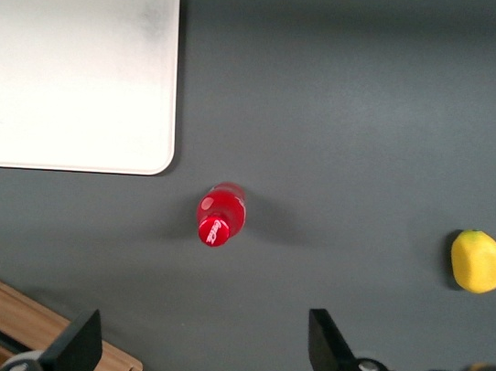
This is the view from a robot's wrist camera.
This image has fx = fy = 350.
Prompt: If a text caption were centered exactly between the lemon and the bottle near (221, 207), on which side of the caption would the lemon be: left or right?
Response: right

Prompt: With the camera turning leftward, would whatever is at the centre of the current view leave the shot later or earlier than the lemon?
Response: later

